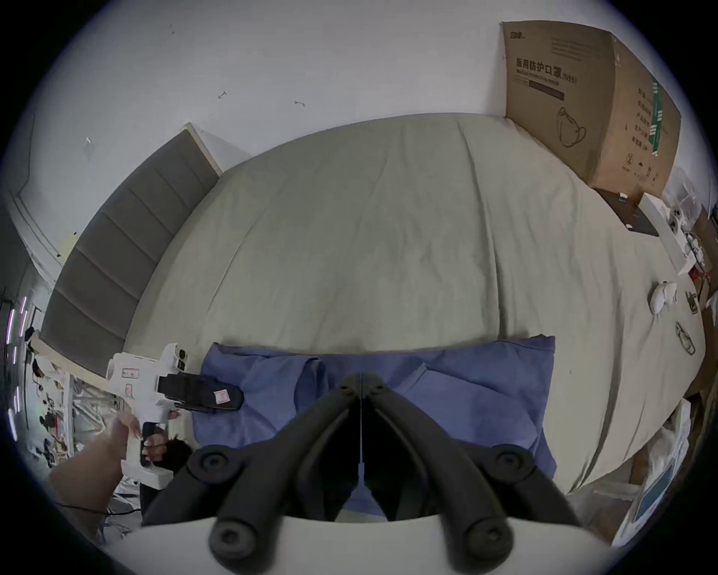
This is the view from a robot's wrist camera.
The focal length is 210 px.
I want to know how far pixel 236,166 is from the camera.
1: 179.1 cm 2: 126.4 cm 3: 89.2 cm 4: 63.0 cm
3
distance camera pixel 287,311
1: 21.0 cm 2: 30.6 cm 3: 14.4 cm
2
How far back from the lens is pixel 294,283?
1: 33.0 cm 2: 18.8 cm
1
does the camera sit more than 30 cm from pixel 271,258
1: Yes 2: No
1
What distance separates pixel 478,276 from the camera?
1: 49.0 cm 2: 25.8 cm
2
What's the distance to pixel 232,213 from the camera position?
1: 99.1 cm 2: 54.4 cm
2
How far away from the viewer does pixel 271,234 sit?
1: 87.6 cm 2: 41.9 cm
2
In the actual world, pixel 271,234 is how far from pixel 478,276?
1: 81.6 cm 2: 39.5 cm 3: 56.8 cm 4: 117.3 cm
2
